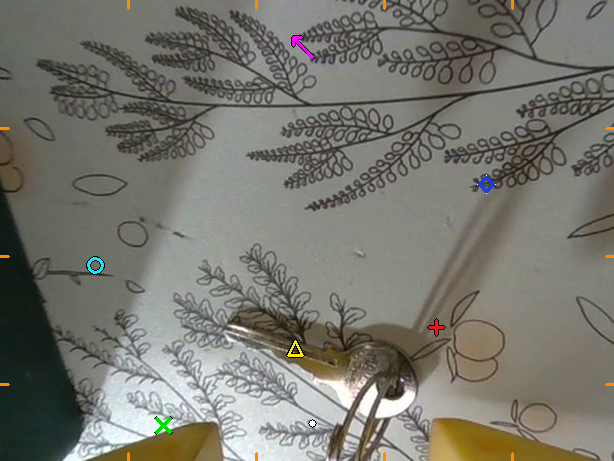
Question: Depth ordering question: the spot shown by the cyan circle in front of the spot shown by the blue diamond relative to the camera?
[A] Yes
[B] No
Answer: [B]

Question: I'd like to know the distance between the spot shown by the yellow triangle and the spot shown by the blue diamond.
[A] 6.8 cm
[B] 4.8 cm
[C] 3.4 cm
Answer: [B]

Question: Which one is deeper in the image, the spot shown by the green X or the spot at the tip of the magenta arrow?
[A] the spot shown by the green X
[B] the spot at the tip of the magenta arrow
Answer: [A]

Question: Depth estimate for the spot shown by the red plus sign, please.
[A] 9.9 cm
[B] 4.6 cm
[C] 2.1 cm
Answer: [A]

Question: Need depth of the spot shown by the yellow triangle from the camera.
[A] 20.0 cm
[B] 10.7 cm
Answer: [B]

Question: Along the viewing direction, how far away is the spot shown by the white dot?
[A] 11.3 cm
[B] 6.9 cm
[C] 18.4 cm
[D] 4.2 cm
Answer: [A]

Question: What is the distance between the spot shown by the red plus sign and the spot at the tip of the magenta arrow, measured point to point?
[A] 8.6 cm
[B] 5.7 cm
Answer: [B]

